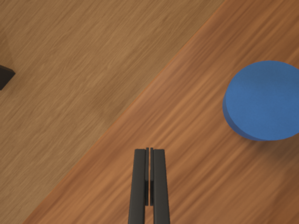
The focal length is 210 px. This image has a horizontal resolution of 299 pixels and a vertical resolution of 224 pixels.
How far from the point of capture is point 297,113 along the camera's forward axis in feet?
0.45

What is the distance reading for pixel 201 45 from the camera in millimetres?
188

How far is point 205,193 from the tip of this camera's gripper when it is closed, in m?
0.08

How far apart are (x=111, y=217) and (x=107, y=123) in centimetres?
105.8

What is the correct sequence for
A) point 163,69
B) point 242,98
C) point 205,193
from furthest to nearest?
point 163,69, point 205,193, point 242,98

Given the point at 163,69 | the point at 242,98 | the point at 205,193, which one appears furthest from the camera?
the point at 163,69

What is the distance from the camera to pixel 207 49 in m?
0.19

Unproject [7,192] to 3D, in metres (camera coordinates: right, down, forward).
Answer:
(-0.880, 0.498, 1.312)

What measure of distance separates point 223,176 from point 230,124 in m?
0.04

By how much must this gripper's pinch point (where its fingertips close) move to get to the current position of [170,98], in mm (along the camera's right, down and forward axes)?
(19, -38, 72)

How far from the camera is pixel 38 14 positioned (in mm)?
1464

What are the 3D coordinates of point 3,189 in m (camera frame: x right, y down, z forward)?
(-0.910, 0.482, 1.322)

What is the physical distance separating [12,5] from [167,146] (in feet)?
6.14

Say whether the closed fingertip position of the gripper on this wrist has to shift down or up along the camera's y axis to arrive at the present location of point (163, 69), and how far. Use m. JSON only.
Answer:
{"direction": "up", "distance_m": 0.065}

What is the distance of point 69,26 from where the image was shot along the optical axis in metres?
1.39

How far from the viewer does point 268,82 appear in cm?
14.5

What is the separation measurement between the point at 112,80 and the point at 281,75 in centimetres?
116.3

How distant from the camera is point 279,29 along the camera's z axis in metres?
0.17

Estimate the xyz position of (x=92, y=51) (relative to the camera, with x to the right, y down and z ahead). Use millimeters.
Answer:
(-355, -373, 1316)

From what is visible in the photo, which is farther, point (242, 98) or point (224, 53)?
point (224, 53)

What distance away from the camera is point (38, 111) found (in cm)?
134.6

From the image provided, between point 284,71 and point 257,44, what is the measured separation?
0.143 ft

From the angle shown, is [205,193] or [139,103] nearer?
[205,193]

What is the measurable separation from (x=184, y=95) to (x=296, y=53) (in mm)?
93

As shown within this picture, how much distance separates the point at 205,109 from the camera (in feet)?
0.59

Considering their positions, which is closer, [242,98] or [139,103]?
[242,98]
